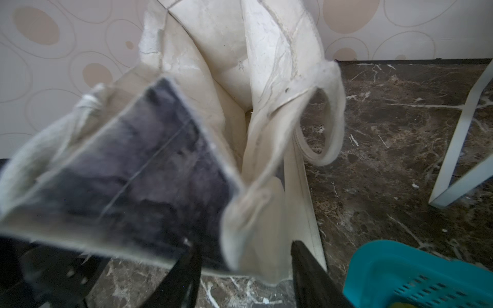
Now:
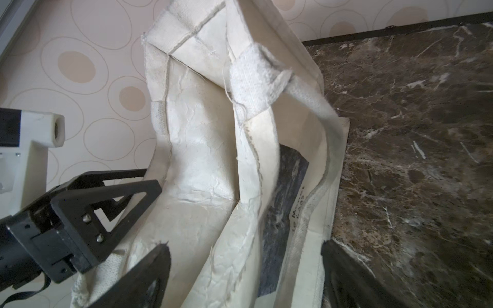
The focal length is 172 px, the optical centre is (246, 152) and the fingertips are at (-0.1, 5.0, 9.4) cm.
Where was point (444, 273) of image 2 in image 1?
[371, 224]
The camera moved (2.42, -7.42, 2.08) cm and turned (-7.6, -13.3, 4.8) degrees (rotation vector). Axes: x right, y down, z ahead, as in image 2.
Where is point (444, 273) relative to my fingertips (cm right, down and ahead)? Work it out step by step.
In image 1: (371, 224)
Lens distortion: small
Corrected for the turn = (371, 224) rotated by (7.6, 13.3, -4.8) degrees = (443, 198)
Shift in y = 198 - 273 = -75 px
Pixels from centre = 198 - 152 = 46 px
Depth = (focal length * move down - pixels from centre * move ahead) / shift = (172 * (-7.42) - 46 * 2.08) / (-75) = (-1276.24 - 95.68) / (-75) = -1371.92 / (-75) = 18.3 cm
Right of the camera: about 21.1 cm
Down from the camera: about 12.0 cm
From the fingertips = (right, down, depth) - fingertips = (21.1, 12.0, 18.3) - (-0.1, 5.0, 9.4) = (21.2, 7.0, 8.9) cm
Between the fingers? no
